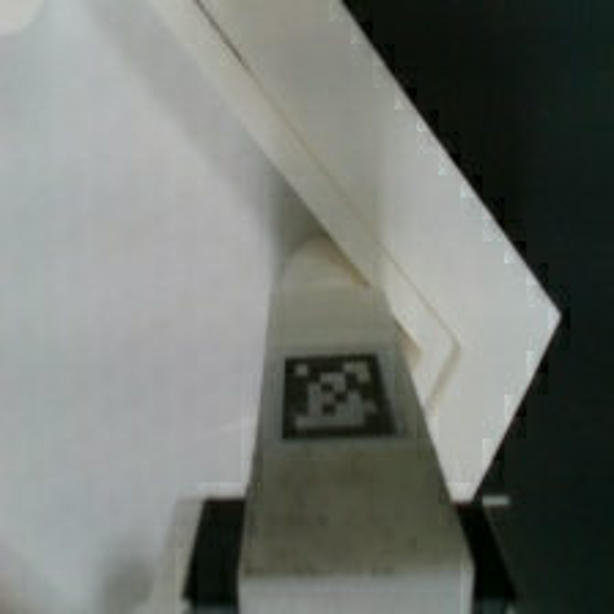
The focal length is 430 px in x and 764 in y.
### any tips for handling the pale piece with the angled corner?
grip it gently along a flat edge and keep the pointed corner from knocking into anything.

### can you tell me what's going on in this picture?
a pale gripper finger with a black and white square marker is up against a white angled frame-like piece, with a white surface on the left and a dark area on the right.

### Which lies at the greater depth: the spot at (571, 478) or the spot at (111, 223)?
the spot at (571, 478)

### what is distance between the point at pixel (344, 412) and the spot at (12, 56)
about 4.7 inches

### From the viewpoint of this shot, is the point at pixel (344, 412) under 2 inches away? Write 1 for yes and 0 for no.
0

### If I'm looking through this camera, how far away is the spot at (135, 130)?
about 5.2 inches

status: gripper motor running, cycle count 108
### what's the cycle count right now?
the cycle count is 108.

